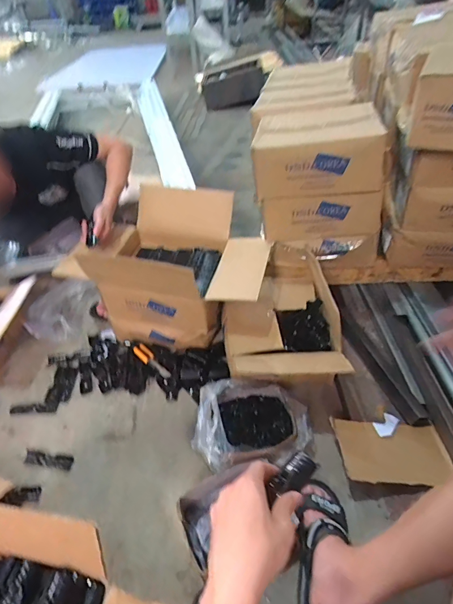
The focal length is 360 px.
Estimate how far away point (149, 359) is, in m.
1.056
